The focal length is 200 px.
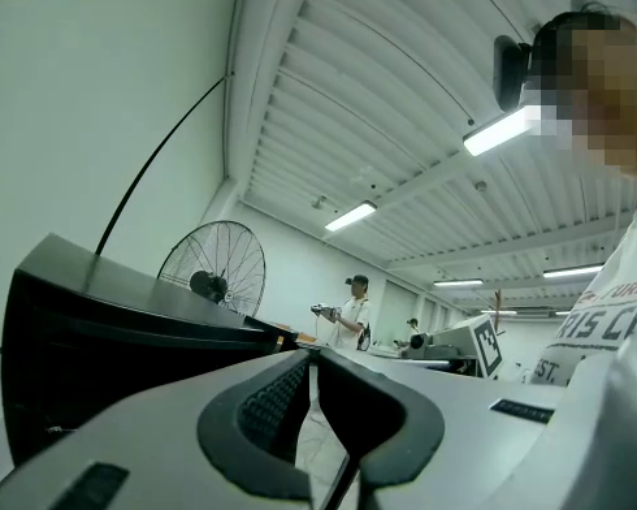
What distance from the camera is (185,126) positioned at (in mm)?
1007

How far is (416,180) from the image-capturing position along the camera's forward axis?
1.913 m

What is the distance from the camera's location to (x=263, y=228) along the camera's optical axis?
11.632ft

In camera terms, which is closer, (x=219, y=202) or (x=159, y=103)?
(x=159, y=103)

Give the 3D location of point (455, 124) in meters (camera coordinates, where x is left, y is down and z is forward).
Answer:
(-1.142, -1.072, 1.266)

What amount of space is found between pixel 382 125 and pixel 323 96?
585 mm

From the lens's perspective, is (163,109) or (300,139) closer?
(163,109)

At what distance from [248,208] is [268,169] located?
3.593ft

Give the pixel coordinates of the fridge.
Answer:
(86, 341)

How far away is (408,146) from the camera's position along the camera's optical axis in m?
1.655

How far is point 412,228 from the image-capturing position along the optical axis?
2.931 meters

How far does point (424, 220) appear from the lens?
104.49 inches

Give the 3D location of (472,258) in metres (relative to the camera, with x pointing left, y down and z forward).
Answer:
(-2.497, 0.053, 2.750)

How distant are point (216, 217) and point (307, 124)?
63.86 inches

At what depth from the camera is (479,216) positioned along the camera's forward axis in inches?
84.54

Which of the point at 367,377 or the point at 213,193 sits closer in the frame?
the point at 367,377

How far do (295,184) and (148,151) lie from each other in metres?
2.155

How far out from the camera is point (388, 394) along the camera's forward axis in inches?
2.43
